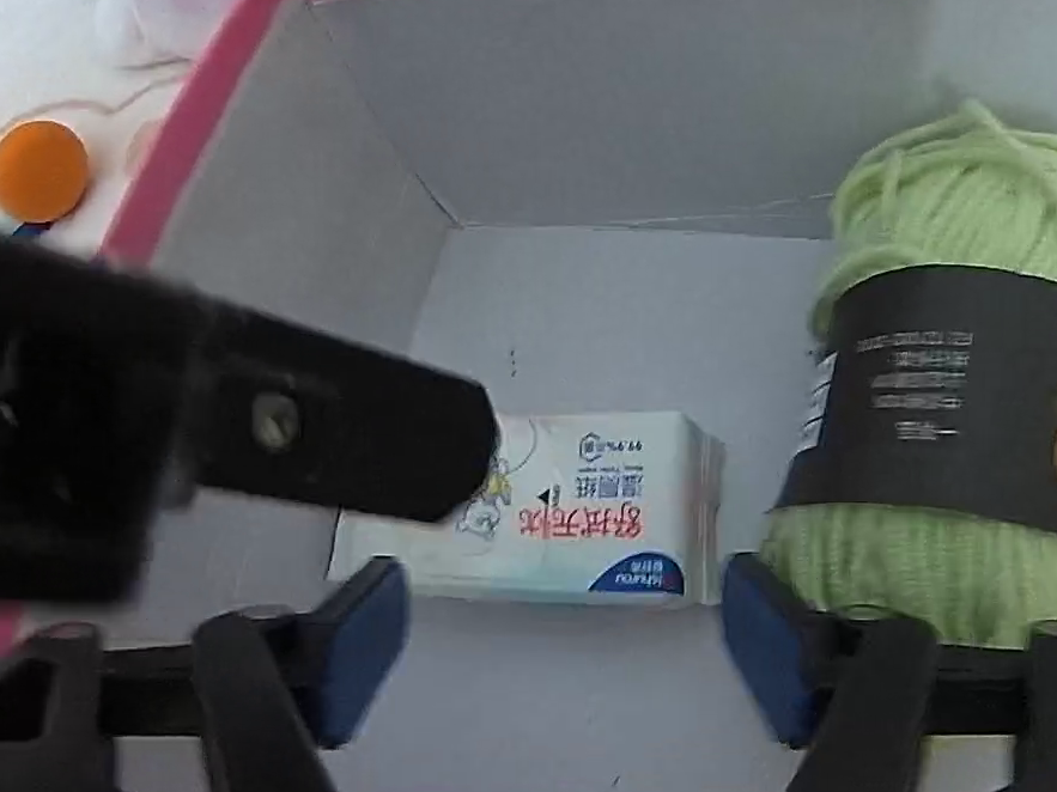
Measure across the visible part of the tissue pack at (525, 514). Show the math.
Actual size ≈ 4.2 cm
Edge pixels: (524, 600), (528, 416)
Size in the image = √((528 - 524)² + (600 - 416)²) = 184 px
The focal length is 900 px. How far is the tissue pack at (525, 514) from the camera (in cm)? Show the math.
Distance from the camera = focal length · actual size / size in the image = 900 · 4.2 / 184 = 20.5 cm
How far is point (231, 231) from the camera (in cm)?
17.0
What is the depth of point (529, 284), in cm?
24.5
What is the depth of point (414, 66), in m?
0.196
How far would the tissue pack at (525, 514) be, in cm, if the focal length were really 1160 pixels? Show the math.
Distance from the camera = focal length · actual size / size in the image = 1160 · 4.2 / 184 = 26.5 cm
